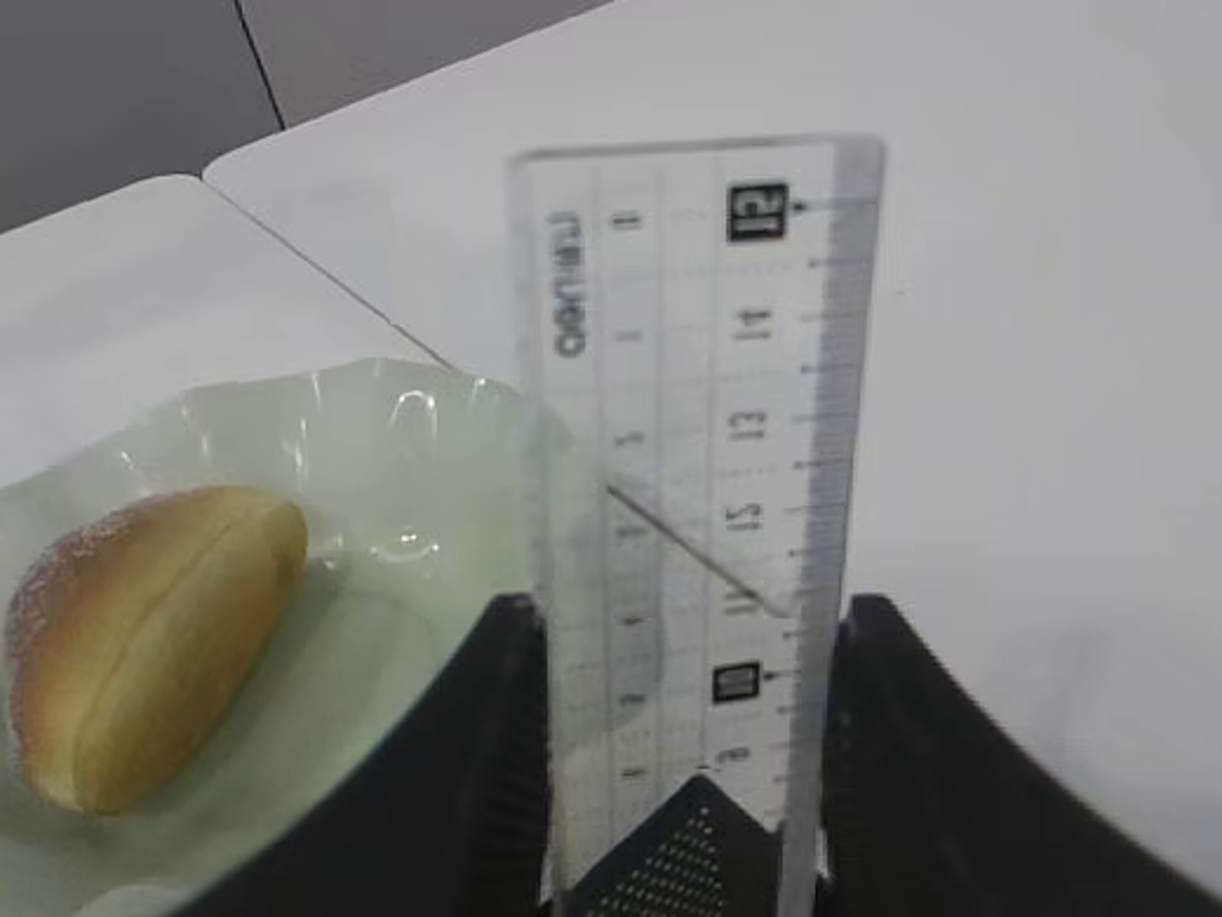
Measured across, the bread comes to 6.9 cm.
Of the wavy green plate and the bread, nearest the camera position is the bread.
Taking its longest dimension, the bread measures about 10.3 cm.
